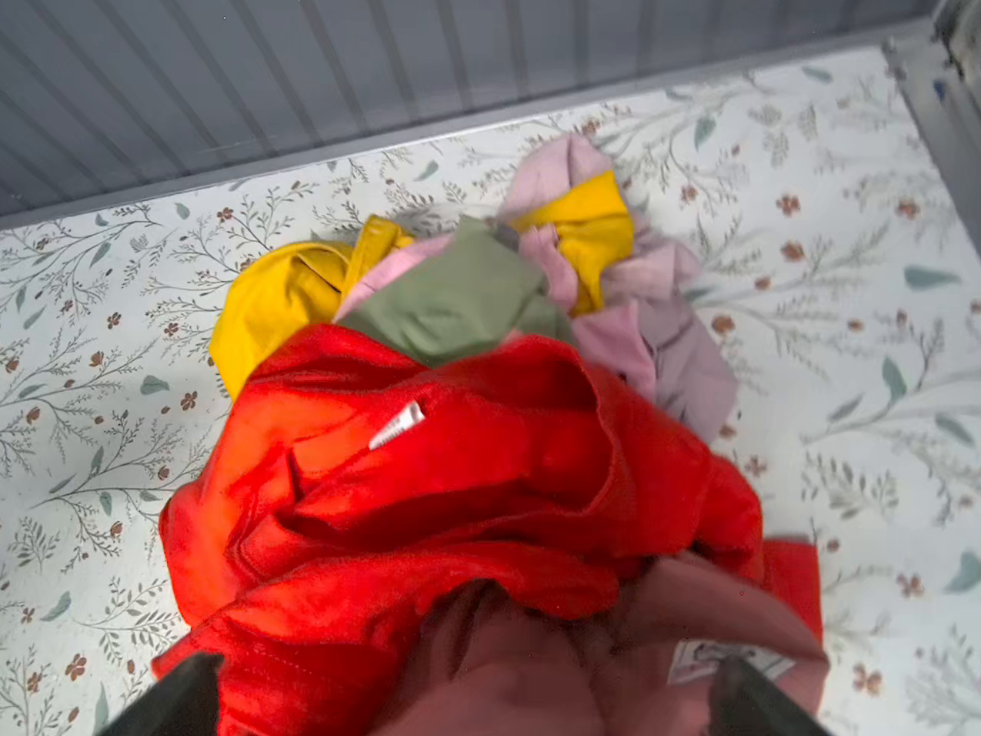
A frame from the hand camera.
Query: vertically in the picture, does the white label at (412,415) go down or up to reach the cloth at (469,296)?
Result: Up.
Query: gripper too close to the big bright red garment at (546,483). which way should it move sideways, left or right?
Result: Left.
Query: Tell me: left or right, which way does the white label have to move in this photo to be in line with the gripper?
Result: Right.
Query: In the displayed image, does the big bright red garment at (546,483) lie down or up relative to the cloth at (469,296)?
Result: Down.
